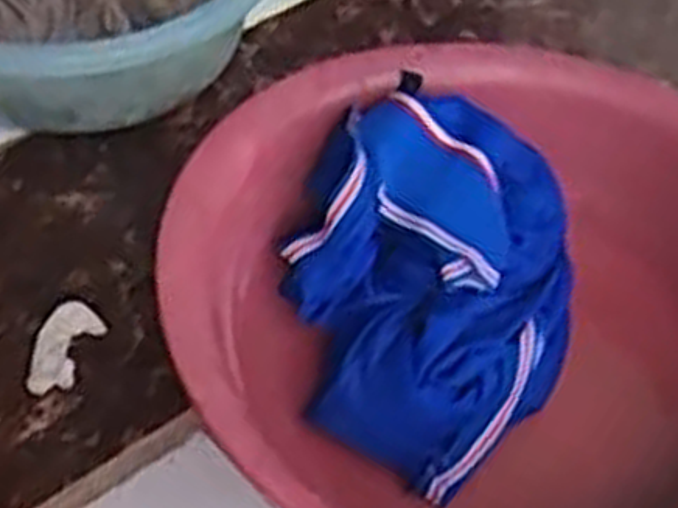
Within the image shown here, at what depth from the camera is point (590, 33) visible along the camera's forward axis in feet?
3.138

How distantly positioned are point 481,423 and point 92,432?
0.219 metres

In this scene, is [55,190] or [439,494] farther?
[55,190]

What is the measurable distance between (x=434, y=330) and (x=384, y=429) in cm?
6.4

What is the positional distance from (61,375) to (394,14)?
417 millimetres

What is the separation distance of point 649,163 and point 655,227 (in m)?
0.044

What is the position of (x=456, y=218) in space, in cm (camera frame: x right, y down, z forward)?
(6.6, -2.0, 70.7)

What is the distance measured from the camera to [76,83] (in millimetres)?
810

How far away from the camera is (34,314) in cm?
76.8

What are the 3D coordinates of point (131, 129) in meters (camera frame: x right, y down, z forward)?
(-0.144, -0.087, 0.867)

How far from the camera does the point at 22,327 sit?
762mm

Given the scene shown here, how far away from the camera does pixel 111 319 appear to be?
0.762m

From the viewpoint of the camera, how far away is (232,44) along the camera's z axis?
884mm

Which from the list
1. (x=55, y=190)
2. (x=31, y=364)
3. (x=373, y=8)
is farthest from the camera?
(x=373, y=8)

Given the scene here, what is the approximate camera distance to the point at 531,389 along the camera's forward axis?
27.70 inches

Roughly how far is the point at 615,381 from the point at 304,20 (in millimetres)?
360

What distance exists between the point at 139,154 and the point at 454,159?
0.247 meters

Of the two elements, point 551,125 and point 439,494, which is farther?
point 551,125

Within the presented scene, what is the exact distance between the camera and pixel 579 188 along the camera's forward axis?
818 millimetres

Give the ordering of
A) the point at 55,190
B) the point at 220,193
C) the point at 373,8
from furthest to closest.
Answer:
1. the point at 373,8
2. the point at 55,190
3. the point at 220,193

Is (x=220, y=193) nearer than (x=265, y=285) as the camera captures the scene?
Yes

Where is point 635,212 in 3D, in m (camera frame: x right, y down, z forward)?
(0.188, -0.027, 0.795)

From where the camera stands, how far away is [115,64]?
2.647ft
